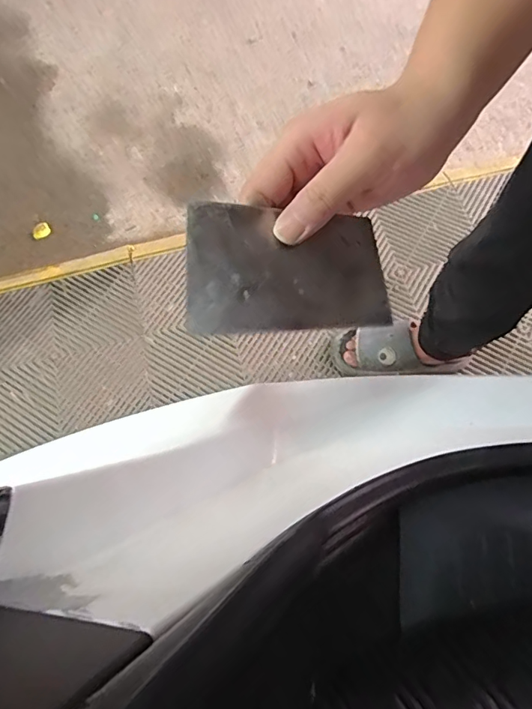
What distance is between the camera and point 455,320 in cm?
79.6

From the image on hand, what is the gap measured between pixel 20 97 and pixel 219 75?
1.914ft

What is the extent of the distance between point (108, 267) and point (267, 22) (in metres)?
0.940

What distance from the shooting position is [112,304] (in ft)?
3.732

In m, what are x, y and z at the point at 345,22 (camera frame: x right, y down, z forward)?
(0.237, -0.996, 1.469)

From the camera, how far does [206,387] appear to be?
1.027 m

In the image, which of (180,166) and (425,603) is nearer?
(425,603)

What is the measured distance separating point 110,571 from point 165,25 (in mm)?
1761

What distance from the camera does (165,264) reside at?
116.7cm

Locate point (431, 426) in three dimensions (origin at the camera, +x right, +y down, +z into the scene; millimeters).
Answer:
(111, 48, 328)

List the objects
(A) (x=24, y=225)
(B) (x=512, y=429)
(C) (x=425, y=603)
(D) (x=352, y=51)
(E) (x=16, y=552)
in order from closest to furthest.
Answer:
(E) (x=16, y=552)
(C) (x=425, y=603)
(B) (x=512, y=429)
(A) (x=24, y=225)
(D) (x=352, y=51)

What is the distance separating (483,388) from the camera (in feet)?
1.125

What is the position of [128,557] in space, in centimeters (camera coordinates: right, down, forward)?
(-5.0, 7.4, 17.8)

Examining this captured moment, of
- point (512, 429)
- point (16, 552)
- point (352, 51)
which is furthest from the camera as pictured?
point (352, 51)

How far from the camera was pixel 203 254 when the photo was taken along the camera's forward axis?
0.251 metres

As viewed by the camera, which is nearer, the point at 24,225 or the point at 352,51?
the point at 24,225

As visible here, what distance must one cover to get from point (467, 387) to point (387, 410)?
6.0cm

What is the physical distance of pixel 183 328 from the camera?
1082 mm

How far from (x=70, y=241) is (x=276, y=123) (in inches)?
25.09

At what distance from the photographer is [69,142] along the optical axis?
135.8cm

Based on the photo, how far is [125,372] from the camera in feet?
3.456

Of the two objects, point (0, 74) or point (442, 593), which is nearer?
point (442, 593)

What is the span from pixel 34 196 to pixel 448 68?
125.8cm
